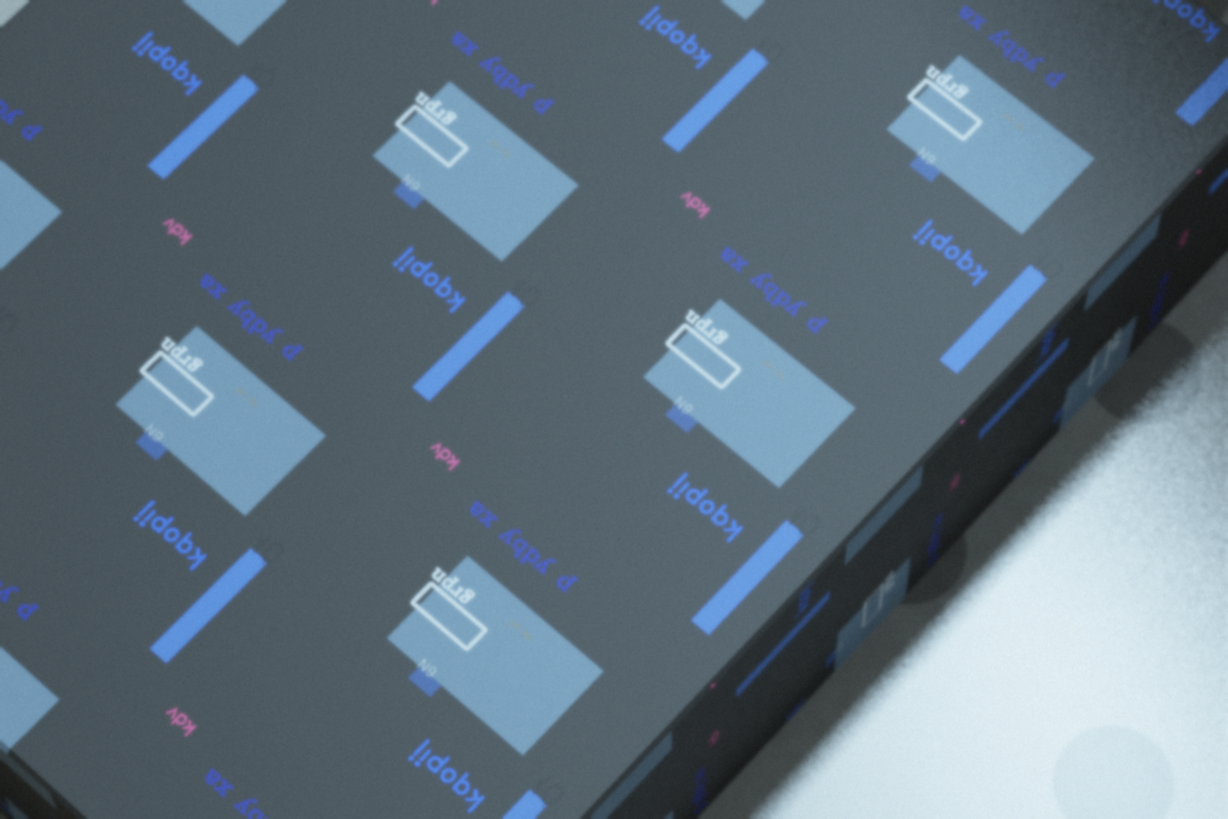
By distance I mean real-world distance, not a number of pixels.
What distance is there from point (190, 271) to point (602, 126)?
6.7cm

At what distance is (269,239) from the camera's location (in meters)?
0.626

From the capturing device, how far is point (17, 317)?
0.621 metres

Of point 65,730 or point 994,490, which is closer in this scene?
point 65,730

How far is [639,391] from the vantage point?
24.18 inches

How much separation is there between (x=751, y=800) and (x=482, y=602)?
70mm

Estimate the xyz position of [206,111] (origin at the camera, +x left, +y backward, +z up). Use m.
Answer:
(0.063, -0.635, 0.046)

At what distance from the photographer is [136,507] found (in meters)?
0.608

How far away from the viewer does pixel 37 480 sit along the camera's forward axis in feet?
2.002

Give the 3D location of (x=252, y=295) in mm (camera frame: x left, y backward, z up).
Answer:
(55, -622, 17)

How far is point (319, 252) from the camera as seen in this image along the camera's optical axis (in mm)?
624

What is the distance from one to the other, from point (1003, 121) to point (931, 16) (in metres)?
0.021

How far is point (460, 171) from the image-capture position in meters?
0.630

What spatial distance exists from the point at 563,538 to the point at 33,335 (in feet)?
0.286

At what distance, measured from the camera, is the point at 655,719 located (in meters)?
0.593

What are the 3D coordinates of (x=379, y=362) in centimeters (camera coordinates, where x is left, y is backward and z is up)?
(3.5, -61.7, 0.7)

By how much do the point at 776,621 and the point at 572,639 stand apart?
0.030m

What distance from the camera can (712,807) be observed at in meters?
0.647

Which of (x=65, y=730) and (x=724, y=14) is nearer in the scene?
(x=65, y=730)

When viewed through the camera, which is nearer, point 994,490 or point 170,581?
point 170,581

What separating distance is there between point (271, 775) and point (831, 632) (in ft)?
0.313
